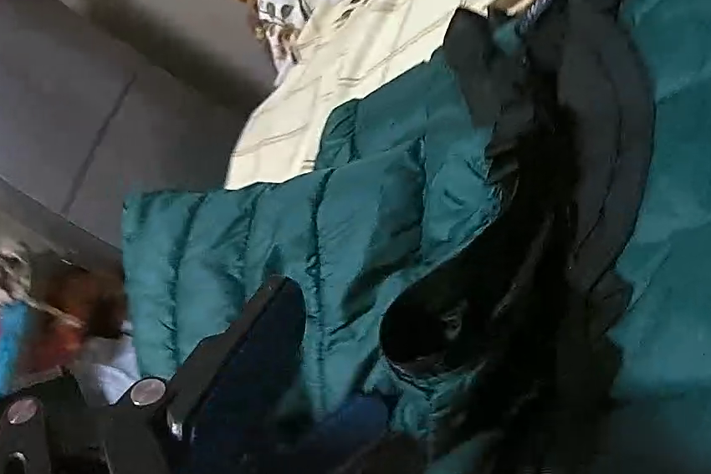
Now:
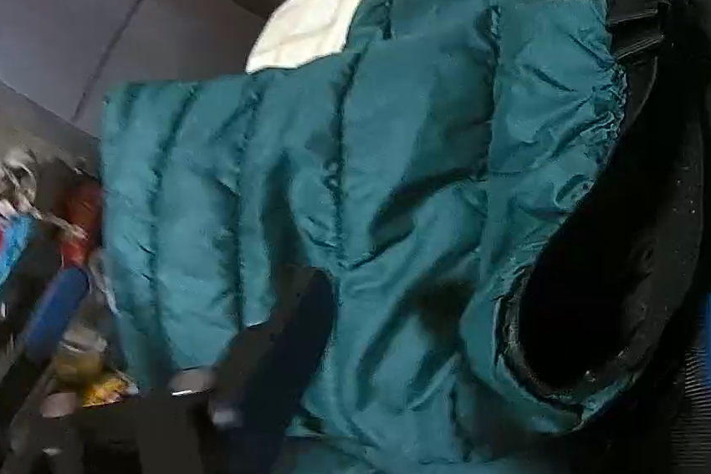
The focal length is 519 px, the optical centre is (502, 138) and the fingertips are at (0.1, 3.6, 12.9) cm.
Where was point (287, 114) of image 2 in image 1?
[276, 221]
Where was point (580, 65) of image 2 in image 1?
[471, 185]
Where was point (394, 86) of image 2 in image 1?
[354, 200]
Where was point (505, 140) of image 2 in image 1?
[431, 238]
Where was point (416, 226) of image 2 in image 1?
[376, 301]
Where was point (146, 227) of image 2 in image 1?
[168, 309]
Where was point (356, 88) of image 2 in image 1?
[326, 201]
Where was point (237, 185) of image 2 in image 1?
[242, 275]
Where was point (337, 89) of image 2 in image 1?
[312, 202]
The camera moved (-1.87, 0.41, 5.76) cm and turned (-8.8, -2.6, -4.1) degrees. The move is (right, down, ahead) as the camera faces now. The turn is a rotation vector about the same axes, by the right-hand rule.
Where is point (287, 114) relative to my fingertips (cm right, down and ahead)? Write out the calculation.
Same point in image 1: (276, 221)
Lens distortion: too large to triangulate
Depth ≈ 16.8 cm
Right of the camera ≈ -7.4 cm
Down from the camera ≈ -0.8 cm
Offset = (right, down, depth) − fingertips = (-7.4, -0.8, 16.8) − (0.1, 3.6, 12.9) = (-7.5, -4.4, 3.9) cm
Between the fingers? no
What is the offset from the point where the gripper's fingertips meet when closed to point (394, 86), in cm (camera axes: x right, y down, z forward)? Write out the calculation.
Same point in image 1: (354, 200)
Lens distortion: too large to triangulate
Depth ≈ 15.2 cm
Right of the camera = (x − centre x) × depth / focal length = (394 − 502) × 15.2 / 519 = -3.2 cm
Down from the camera = (y − centre y) × depth / focal length = (86 − 138) × 15.2 / 519 = -1.5 cm
Offset = (right, down, depth) − fingertips = (-3.2, -1.5, 15.2) − (0.1, 3.6, 12.9) = (-3.3, -5.1, 2.3) cm
Between the fingers? no
